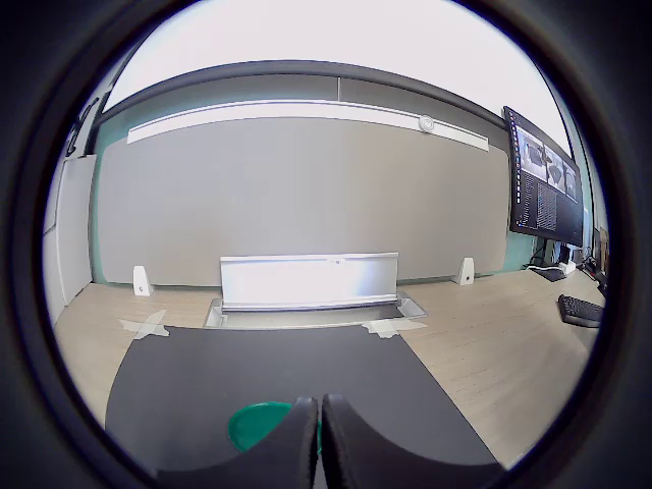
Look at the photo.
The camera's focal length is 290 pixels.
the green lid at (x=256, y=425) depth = 20.1 centimeters
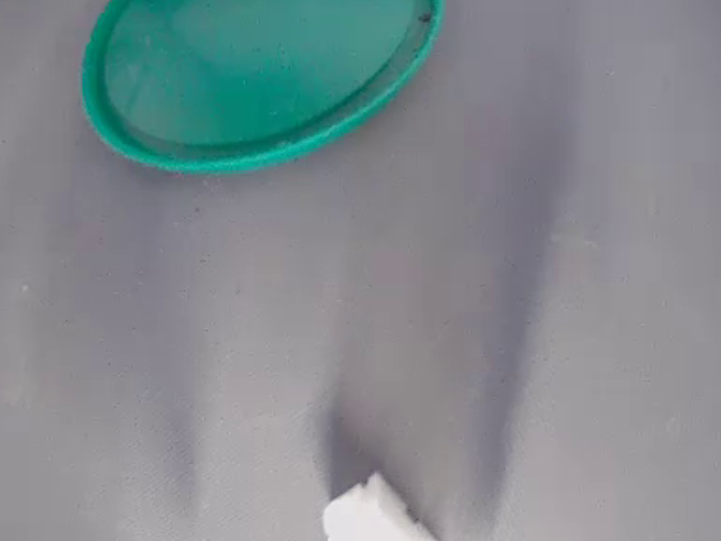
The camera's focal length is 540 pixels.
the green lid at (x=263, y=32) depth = 9.8 centimeters
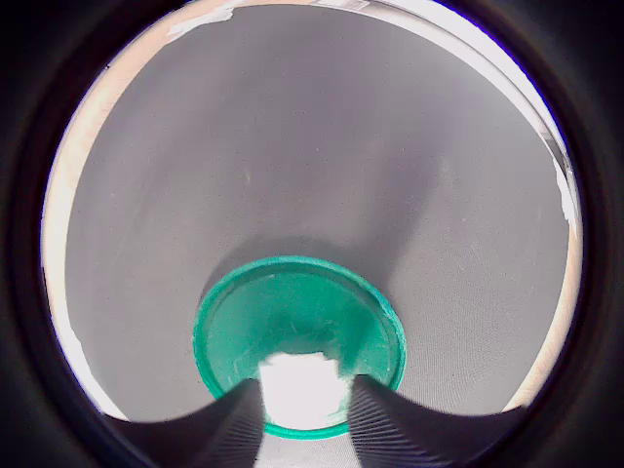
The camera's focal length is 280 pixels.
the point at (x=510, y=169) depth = 9.7 centimeters
